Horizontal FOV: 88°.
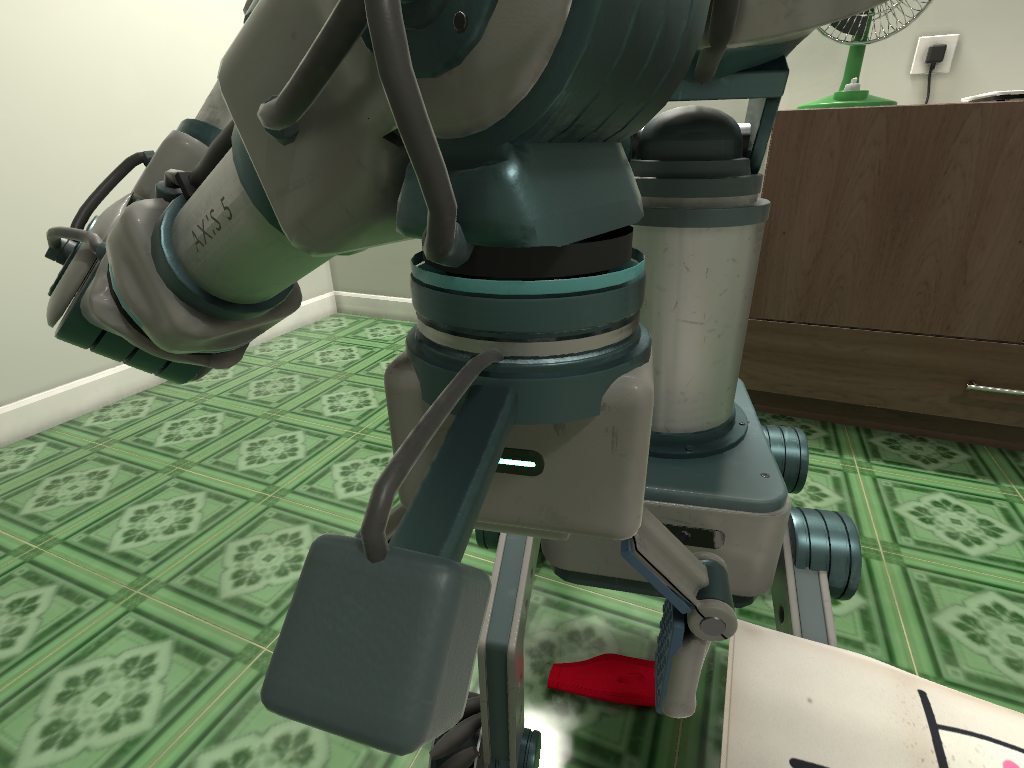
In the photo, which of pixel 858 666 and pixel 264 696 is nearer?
pixel 264 696

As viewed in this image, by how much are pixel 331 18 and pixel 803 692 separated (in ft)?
1.577

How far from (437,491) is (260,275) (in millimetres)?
143

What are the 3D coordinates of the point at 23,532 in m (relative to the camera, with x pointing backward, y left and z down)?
(-1.070, 0.991, 0.301)

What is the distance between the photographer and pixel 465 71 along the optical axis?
9.7 cm

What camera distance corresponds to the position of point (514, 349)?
12.2 cm

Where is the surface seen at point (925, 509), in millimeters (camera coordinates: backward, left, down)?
(-1084, -850, 258)

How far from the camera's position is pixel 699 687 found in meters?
0.739

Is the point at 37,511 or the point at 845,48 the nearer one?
the point at 37,511

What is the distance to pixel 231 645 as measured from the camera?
81.6 centimetres

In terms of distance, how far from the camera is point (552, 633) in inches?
32.48

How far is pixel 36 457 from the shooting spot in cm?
133.6

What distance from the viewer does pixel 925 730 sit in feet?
1.182

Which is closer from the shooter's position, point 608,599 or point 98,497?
point 608,599

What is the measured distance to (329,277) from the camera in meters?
2.415

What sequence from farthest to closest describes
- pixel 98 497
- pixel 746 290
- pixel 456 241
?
1. pixel 98 497
2. pixel 746 290
3. pixel 456 241

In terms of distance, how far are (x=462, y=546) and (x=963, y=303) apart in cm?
149.5

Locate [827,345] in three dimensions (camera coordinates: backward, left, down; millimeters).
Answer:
(-1314, -786, -96)

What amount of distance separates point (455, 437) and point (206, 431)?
1573mm

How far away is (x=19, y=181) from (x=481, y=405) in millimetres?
1832

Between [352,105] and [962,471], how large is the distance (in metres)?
1.543

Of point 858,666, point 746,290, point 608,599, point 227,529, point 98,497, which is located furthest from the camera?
point 98,497

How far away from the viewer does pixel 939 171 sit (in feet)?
3.617
